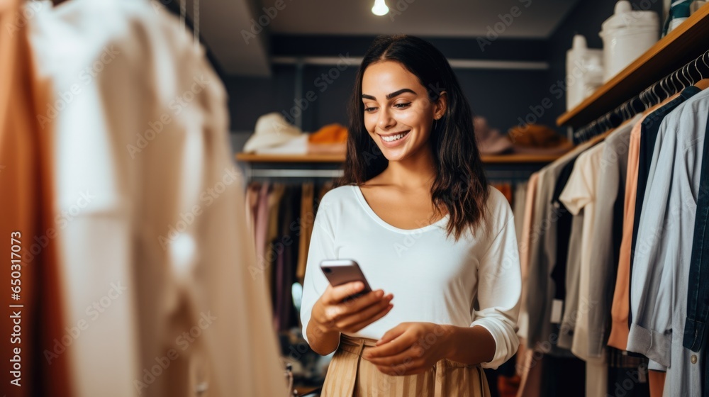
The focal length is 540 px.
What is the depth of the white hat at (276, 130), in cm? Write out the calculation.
Opposite edges: (243, 148), (302, 133)
True span ≈ 38.1 cm
Apparent span = √((302 − 243)² + (148 − 133)²) = 61 px
Distance from the camera = focal length × true span / apparent span = 540 × 38.1 / 61 = 337.3 cm
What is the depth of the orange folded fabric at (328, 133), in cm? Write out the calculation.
Opposite edges: (309, 136), (347, 134)
True span ≈ 24.1 cm
Apparent span = √((347 − 309)² + (136 − 134)²) = 38 px
Distance from the camera = focal length × true span / apparent span = 540 × 24.1 / 38 = 342.5 cm
